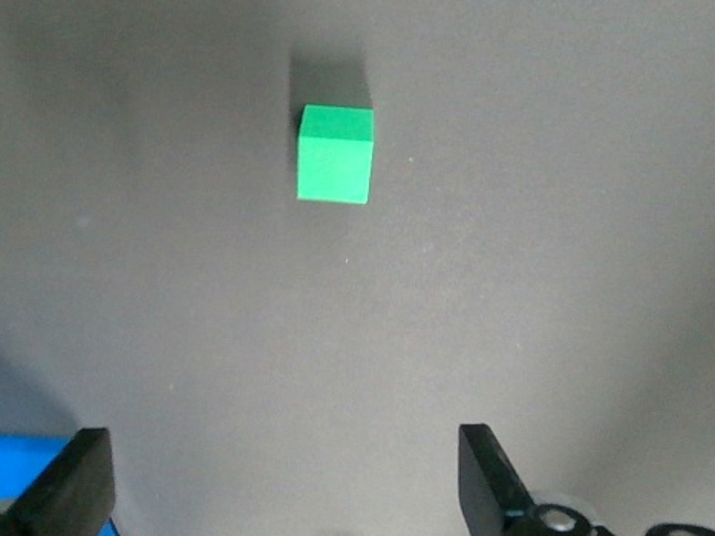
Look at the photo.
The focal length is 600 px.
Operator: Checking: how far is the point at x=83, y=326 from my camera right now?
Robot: 40.6 cm
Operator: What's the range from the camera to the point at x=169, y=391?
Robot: 45.2 cm
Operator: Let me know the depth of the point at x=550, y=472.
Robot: 51.0 cm
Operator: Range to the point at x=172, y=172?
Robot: 32.2 cm
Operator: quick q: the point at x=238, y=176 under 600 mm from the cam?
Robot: yes
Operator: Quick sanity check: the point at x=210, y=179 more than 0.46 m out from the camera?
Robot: no
